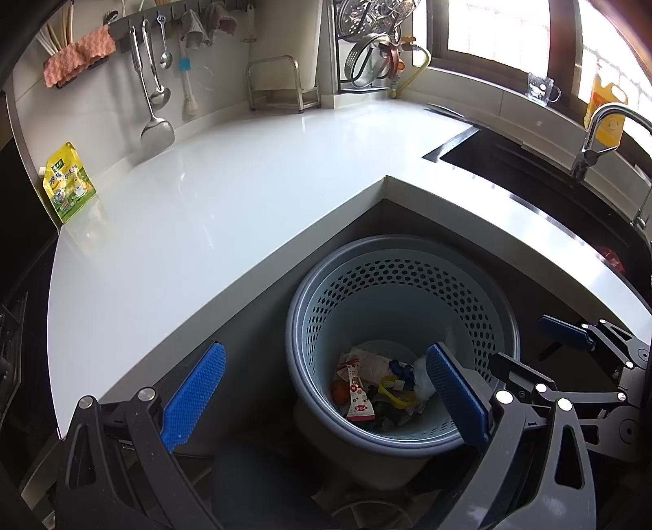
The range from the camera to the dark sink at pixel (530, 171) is forty-five centimetres.
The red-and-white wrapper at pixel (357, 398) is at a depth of thirty-five centimetres.
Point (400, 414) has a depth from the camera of thirty-four centimetres.
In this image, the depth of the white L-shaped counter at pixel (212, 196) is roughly twenty-nine centimetres.
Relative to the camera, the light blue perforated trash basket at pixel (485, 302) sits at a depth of twenty-eight centimetres.
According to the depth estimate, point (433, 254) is thirty-two centimetres from the camera.
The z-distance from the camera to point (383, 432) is thirty-two centimetres.
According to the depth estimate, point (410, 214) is thirty-three centimetres from the camera.
